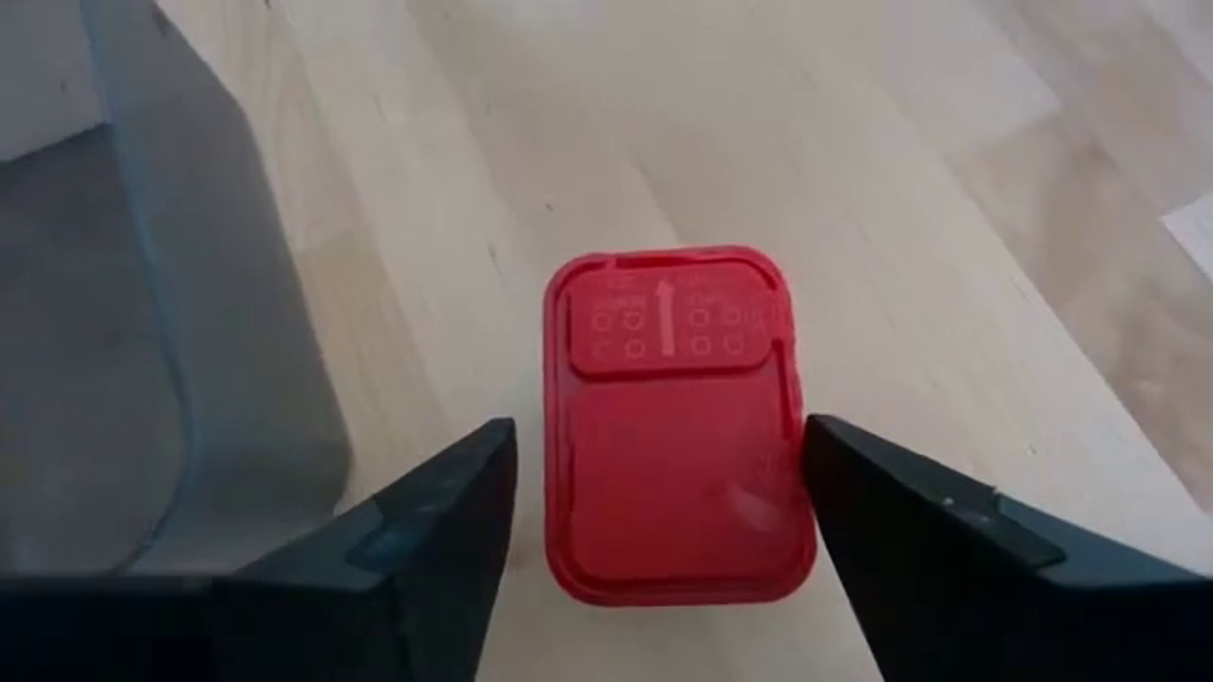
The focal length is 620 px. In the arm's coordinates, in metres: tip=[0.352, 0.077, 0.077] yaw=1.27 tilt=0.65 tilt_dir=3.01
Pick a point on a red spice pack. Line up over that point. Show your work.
Red spice pack: pixel (677, 425)
Going straight down, the gripper lands at: (664, 443)
Offset right in the picture ≈ 0.003 m
Offset up in the picture ≈ 0.004 m
Picture right, in the arm's axes = (cos(yaw), sin(yaw)) = (cos(1.27), sin(1.27)) = (0.296, 0.955)
Picture up, in the arm's axes = (-sin(yaw), cos(yaw)) = (-0.955, 0.296)
Move = offset right × picture right + offset up × picture up = 0.003 × (0.296, 0.955) + 0.004 × (-0.955, 0.296) = (-0.003, 0.004) m
Goal = tip + move = (0.352, 0.077) + (-0.003, 0.004) = (0.349, 0.081) m
Distance to move = √((-0.003)² + 0.004²) = 0.005 m
Lined up before moving (within 0.02 m)? 0.005 < 0.02, so yes
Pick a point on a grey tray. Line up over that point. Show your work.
Grey tray: pixel (114, 341)
Going straight down, the gripper lands at: (664, 443)
Offset right in the picture ≈ -0.194 m
Offset up in the picture ≈ 0.046 m
Picture right, in the arm's axes = (cos(yaw), sin(yaw)) = (cos(1.27), sin(1.27)) = (0.296, 0.955)
Picture up, in the arm's axes = (-sin(yaw), cos(yaw)) = (-0.955, 0.296)
Move = offset right × picture right + offset up × picture up = -0.194 × (0.296, 0.955) + 0.046 × (-0.955, 0.296) = (-0.101, -0.172) m
Goal = tip + move = (0.352, 0.077) + (-0.101, -0.172) = (0.251, -0.095) m
Distance to move = √((-0.101)² + (-0.172)²) = 0.199 m
Lined up before moving (within 0.02 m)? 0.199 ≥ 0.02, so no
